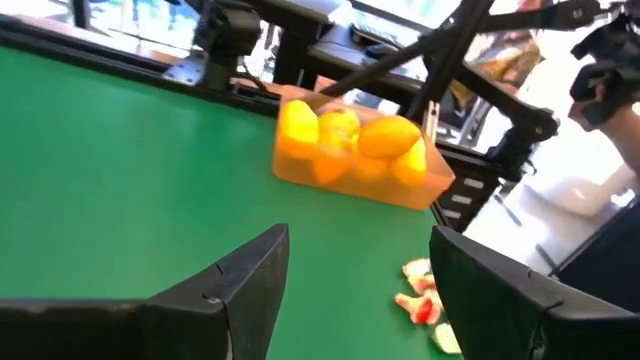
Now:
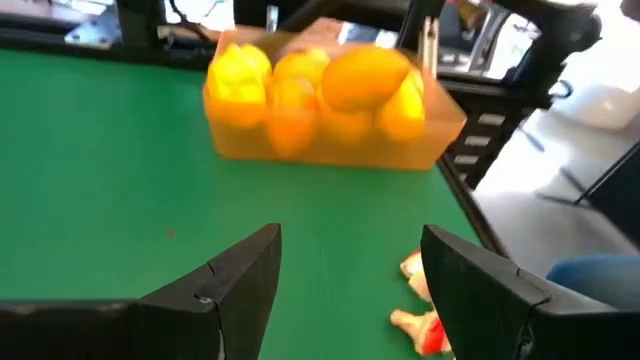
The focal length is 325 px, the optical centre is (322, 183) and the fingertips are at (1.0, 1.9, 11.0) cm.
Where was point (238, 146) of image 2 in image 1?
[291, 172]
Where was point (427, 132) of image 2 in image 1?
[425, 181]
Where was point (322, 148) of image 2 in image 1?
[348, 182]
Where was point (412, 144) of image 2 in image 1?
[414, 189]
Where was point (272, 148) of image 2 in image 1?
[314, 176]
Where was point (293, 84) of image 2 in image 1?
[335, 133]
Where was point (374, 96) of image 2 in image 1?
[394, 151]
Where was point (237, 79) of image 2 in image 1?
[303, 124]
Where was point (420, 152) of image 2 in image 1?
[419, 196]
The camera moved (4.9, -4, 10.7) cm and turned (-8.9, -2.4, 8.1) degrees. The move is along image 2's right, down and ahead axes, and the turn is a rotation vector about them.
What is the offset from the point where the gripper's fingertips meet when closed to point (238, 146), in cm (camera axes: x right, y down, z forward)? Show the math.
Match in image 1: (291, 172)
Lens distortion: small
Corrected for the turn = (291, 172) rotated by (8.9, 2.4, -8.1) degrees = (299, 125)
Shift in x = 299 - 238 = 61 px
Pixels from centre = 299 - 322 = -23 px
Depth = (focal length × move right - pixels from centre × move ahead) / shift = (325 × 4.9 - (-23) × 10.7) / 61 = (1592.5 - (-246.1)) / 61 = 1838.6 / 61 = 30.1 cm
Right of the camera = (x - centre x) × depth / focal length = (238 - 322) × 30.1 / 325 = -7.8 cm
Down from the camera = (y - centre y) × depth / focal length = (146 - 183) × 30.1 / 325 = -3.4 cm
Offset = (right, down, depth) - fingertips = (-7.8, -3.4, 30.1) - (1.0, 1.9, 11.0) = (-8.8, -5.3, 19.1) cm
If I closed now, would that point be between the fingertips? no
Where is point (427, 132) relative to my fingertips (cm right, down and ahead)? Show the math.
Match in image 1: (425, 181)
Lens distortion: small
Corrected for the turn = (425, 181) rotated by (8.9, 2.4, -8.1) degrees = (437, 114)
Shift in y = 114 - 132 = -18 px
Pixels from centre = 114 - 183 = -69 px
Depth = (focal length × move down - pixels from centre × move ahead) / shift = (325 × (-4) - (-69) × 10.7) / (-18) = (-1300 - (-738.3)) / (-18) = -561.7 / (-18) = 31.2 cm
Right of the camera = (x - centre x) × depth / focal length = (427 - 322) × 31.2 / 325 = 10.1 cm
Down from the camera = (y - centre y) × depth / focal length = (132 - 183) × 31.2 / 325 = -4.9 cm
Offset = (right, down, depth) - fingertips = (10.1, -4.9, 31.2) - (1.0, 1.9, 11.0) = (9.1, -6.8, 20.2) cm
If I closed now, would that point be between the fingertips? no
